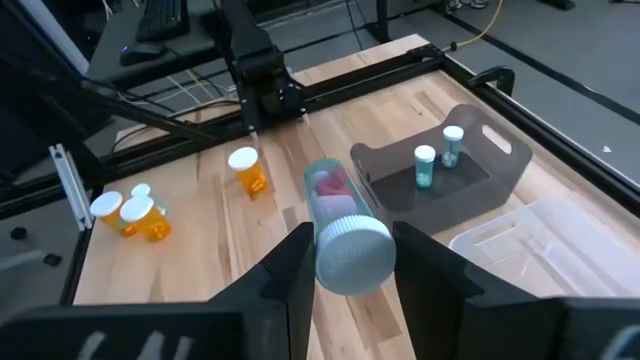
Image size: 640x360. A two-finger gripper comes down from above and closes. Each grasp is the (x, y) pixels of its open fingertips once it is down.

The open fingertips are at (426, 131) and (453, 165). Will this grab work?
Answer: Yes

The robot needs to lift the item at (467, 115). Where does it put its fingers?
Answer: [[456, 187], [481, 220]]

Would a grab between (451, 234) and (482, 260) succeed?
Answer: Yes

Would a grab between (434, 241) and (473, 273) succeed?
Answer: Yes

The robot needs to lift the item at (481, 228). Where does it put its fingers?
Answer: [[450, 236], [474, 265]]

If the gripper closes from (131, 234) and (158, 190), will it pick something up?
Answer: Yes

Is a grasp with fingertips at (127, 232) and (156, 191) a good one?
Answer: Yes

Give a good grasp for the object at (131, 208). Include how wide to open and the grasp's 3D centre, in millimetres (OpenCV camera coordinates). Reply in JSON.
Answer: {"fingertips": [[139, 234], [156, 189]], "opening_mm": 89, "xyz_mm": [-273, 49, 492]}

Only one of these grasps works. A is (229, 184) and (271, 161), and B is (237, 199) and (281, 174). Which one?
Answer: A

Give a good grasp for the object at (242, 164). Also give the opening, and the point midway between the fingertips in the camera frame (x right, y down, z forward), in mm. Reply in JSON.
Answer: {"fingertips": [[230, 180], [268, 162]], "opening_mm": 65, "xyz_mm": [-124, -12, 515]}

